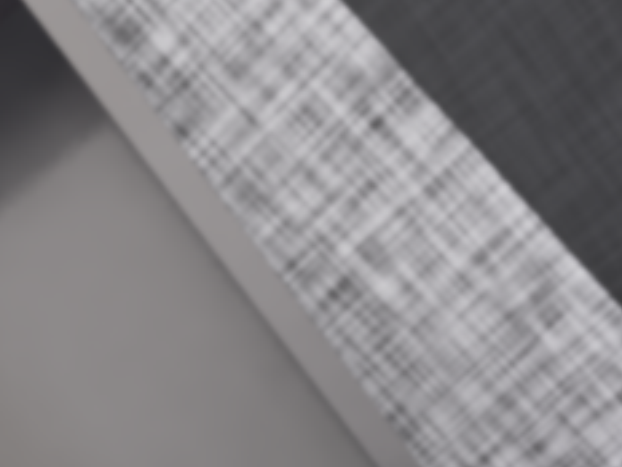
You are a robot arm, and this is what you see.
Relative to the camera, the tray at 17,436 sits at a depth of 6.1 inches.
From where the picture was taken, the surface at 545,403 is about 6.9 inches away.
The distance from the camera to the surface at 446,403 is 6.7 inches.
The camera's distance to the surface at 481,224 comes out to 6.6 inches.
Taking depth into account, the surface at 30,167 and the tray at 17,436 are 2.1 inches apart.
